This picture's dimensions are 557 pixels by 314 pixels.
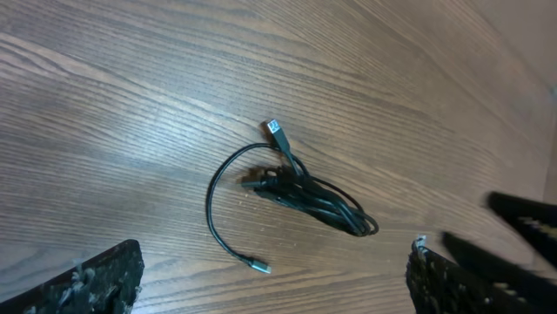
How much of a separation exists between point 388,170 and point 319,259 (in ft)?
0.59

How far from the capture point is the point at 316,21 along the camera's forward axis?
367 mm

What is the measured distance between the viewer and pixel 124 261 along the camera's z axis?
0.275 ft

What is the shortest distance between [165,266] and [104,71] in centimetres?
19.6

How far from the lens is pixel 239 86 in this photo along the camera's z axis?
318 mm

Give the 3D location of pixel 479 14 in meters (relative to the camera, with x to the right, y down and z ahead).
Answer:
(0.411, -0.293, 0.574)

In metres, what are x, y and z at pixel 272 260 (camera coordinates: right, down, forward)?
(-0.008, 0.128, 0.352)

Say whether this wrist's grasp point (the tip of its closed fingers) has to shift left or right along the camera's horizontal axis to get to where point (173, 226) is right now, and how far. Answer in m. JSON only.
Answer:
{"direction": "left", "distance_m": 0.108}

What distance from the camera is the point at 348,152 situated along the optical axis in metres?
0.41

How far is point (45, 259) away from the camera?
238 mm

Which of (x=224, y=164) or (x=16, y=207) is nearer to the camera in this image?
(x=16, y=207)

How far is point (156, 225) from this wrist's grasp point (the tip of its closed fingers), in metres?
0.23

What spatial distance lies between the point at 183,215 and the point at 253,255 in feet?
0.33

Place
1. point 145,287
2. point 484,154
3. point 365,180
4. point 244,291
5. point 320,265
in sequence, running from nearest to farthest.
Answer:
point 145,287, point 244,291, point 320,265, point 365,180, point 484,154

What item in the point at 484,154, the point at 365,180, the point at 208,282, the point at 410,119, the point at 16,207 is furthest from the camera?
the point at 484,154

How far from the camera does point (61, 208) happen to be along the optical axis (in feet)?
0.79

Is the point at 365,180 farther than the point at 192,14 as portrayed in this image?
Yes

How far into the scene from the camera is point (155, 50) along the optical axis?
0.895ft

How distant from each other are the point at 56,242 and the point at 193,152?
14.0cm

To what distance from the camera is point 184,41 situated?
0.29 m

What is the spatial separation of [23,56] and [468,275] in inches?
12.44

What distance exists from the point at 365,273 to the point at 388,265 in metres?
0.05

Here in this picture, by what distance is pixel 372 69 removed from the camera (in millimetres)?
424

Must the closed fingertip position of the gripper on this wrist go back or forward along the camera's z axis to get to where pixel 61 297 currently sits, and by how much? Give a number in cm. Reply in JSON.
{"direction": "back", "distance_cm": 3.5}

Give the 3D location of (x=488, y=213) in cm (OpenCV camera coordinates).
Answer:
(47.4, 12.6, 63.4)

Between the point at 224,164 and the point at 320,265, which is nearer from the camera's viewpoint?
the point at 224,164

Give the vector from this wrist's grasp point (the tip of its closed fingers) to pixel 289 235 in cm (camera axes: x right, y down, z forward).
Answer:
(1.4, 6.6, 26.7)
